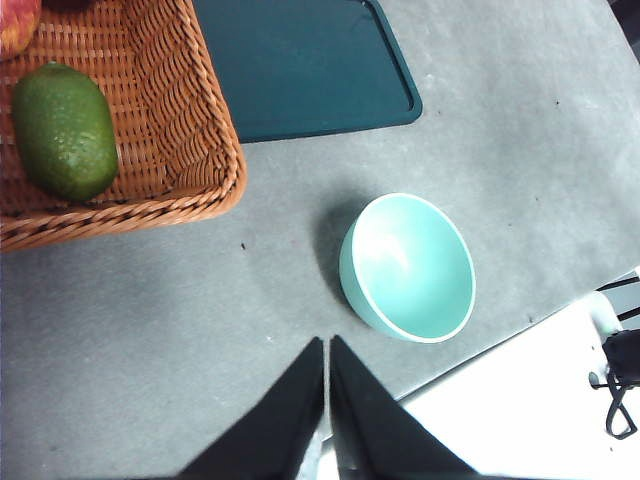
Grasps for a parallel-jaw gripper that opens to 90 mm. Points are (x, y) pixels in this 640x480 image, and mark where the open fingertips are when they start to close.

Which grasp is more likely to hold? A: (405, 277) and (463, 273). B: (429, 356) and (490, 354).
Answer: A

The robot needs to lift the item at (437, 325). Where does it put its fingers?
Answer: [[407, 276], [437, 364]]

